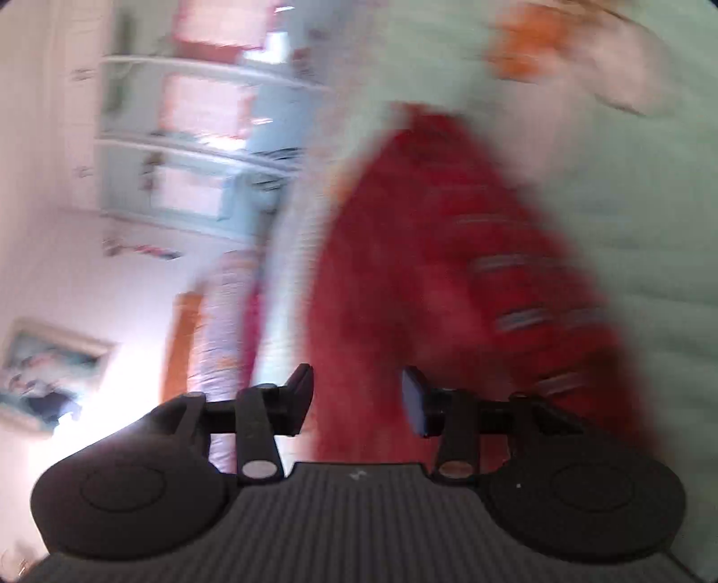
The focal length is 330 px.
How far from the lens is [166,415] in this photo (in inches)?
2.99

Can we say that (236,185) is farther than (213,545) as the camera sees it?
Yes

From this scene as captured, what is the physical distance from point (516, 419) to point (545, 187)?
0.08 metres

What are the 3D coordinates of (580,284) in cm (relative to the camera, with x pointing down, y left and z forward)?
(-0.6, -6.8, 8.9)

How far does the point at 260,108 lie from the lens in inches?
69.00

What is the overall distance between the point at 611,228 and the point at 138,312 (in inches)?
93.79

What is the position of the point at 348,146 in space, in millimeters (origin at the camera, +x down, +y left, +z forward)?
(-225, 23, 444)

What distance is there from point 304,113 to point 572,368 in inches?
83.77

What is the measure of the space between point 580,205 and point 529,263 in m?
0.03

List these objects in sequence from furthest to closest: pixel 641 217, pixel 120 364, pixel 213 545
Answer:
1. pixel 120 364
2. pixel 641 217
3. pixel 213 545

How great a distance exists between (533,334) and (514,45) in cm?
14.5

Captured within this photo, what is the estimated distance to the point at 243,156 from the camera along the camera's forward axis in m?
2.00

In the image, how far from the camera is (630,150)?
0.229 ft

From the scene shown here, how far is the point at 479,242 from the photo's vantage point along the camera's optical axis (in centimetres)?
13.1

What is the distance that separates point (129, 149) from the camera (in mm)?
1773

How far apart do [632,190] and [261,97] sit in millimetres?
2160

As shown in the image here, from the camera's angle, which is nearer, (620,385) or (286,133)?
(620,385)

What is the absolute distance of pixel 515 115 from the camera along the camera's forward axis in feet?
0.40

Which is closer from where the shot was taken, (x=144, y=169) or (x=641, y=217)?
(x=641, y=217)

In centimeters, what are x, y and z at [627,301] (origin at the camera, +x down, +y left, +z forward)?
(-0.1, -7.2, 7.1)

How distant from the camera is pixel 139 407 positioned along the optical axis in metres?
1.51

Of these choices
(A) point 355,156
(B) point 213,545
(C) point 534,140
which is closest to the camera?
(B) point 213,545

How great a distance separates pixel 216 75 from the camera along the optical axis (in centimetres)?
154.6
